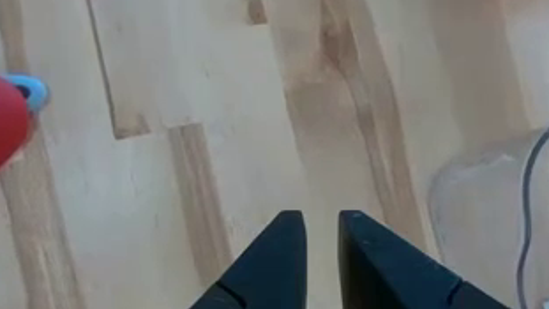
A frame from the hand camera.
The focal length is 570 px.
(1) depth from camera for point (219, 233)
(Unit: millimeters) Digits only.
Solution: 288
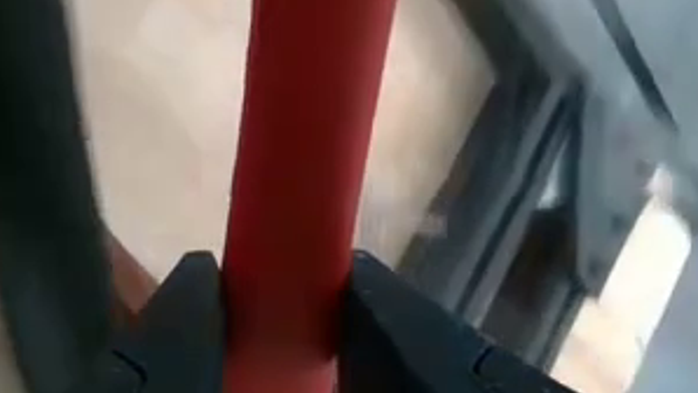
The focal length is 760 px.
(2) depth from camera for point (666, 204)
(Unit: millimeters) Digits only.
Solution: 361
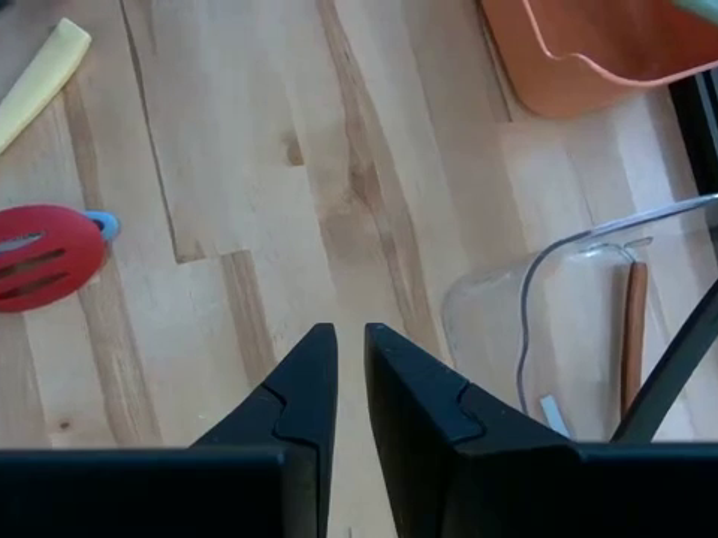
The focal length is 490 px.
(3) depth from camera for point (430, 65)
(Unit: millimeters) Digits only.
Solution: 326
